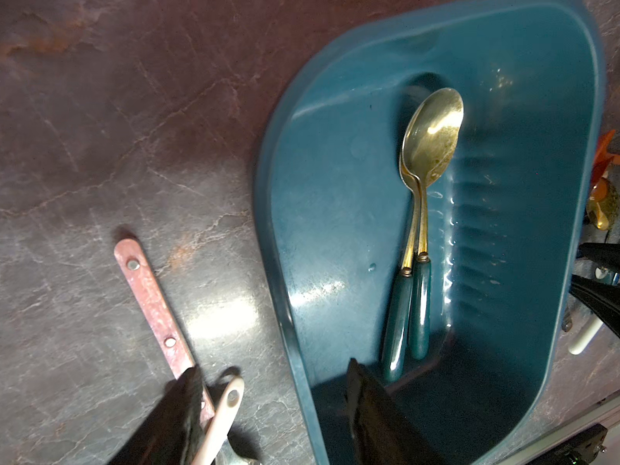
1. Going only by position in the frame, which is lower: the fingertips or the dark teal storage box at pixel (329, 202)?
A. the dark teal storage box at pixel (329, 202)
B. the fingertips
B
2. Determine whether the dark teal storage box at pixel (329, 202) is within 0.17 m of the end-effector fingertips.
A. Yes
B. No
A
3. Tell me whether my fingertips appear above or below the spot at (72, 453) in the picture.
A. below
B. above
B
